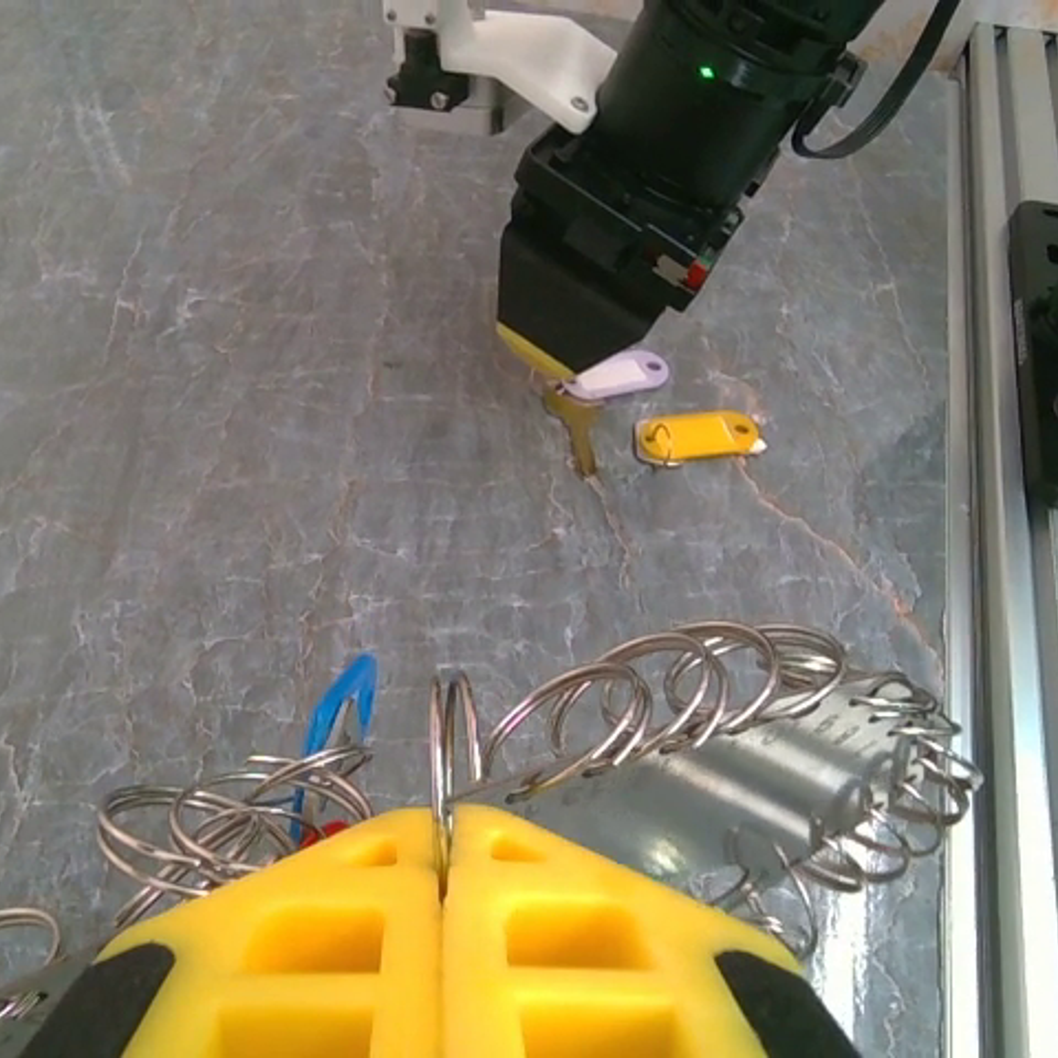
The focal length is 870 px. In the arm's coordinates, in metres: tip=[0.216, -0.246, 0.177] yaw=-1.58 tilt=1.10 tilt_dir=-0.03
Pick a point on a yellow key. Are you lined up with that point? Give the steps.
Yellow key: pixel (699, 437)
Spot straight below the gripper: (427, 1044)
Offset right in the picture ≈ 0.109 m
Offset up in the picture ≈ 0.211 m
Picture right, in the arm's axes = (cos(yaw), sin(yaw)) = (cos(-1.58), sin(-1.58)) = (-0.009, -1.000)
Picture up, in the arm's axes = (-sin(yaw), cos(yaw)) = (1.000, -0.009)
Move = offset right × picture right + offset up × picture up = 0.109 × (-0.009, -1.000) + 0.211 × (1.000, -0.009) = (0.210, -0.111) m
New position = tip + move = (0.216, -0.246) + (0.210, -0.111) = (0.426, -0.357) m
Length of the move = √(0.210² + (-0.111)²) = 0.238 m
Lined up (within 0.02 m)? 0.238 ≥ 0.02, so no
